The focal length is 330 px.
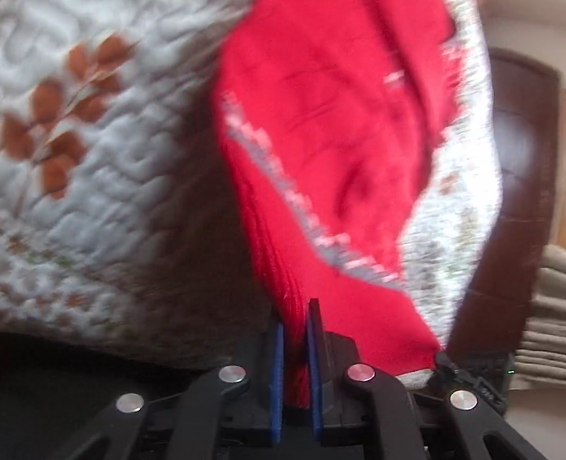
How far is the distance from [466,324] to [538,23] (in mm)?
2169

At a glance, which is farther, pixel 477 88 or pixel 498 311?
pixel 498 311

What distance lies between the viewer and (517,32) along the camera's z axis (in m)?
1.605

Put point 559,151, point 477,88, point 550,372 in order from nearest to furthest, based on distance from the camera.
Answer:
point 477,88, point 550,372, point 559,151

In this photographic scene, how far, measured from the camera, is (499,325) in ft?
3.708

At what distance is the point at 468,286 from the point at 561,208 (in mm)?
646

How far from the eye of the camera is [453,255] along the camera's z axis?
0.785m

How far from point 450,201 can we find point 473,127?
18.8 cm

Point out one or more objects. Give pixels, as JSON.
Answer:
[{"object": "grey-and-white patterned band", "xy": [333, 253]}]

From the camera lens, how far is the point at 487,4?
1621 mm

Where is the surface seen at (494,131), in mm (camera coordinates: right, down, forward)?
(1035, -477, 1335)

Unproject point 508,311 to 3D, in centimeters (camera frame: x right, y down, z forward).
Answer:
(94.0, 35.2, 113.3)

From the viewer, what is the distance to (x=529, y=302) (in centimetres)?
109.6

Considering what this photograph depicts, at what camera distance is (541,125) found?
1258 mm

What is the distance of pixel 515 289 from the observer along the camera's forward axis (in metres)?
1.150

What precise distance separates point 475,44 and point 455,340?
109.7 centimetres

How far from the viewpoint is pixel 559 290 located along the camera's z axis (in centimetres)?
100.8
